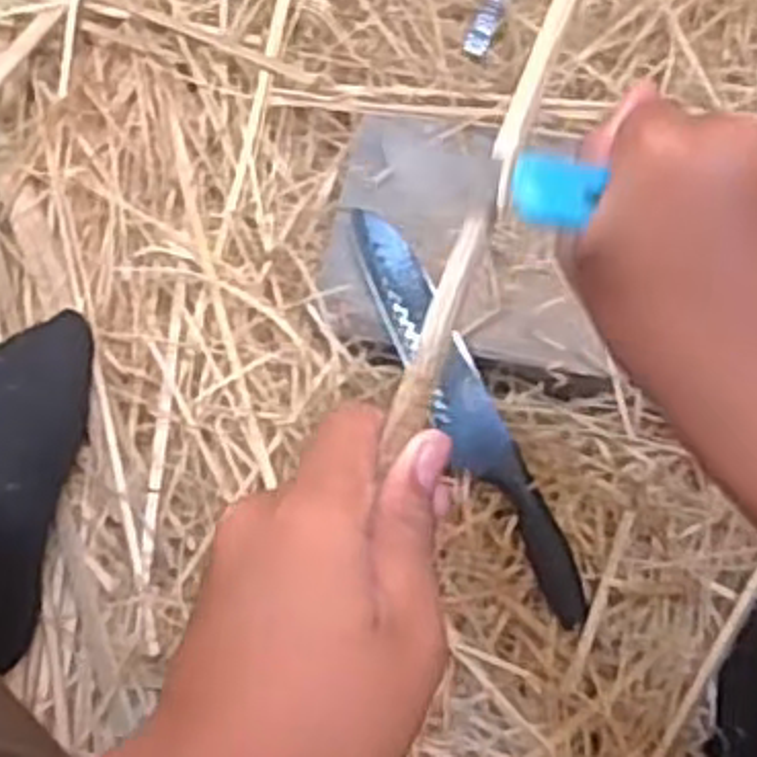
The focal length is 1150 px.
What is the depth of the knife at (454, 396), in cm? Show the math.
Edges: (359, 210), (573, 630)
Physical size across the line of sight ≈ 31.9 cm
Size in pixels = √((573 − 359)² + (630 − 210)²) = 471 px
Depth = focal length × physical size ÷ size in pixels = 1150 × 31.9 ÷ 471 = 77.9 cm
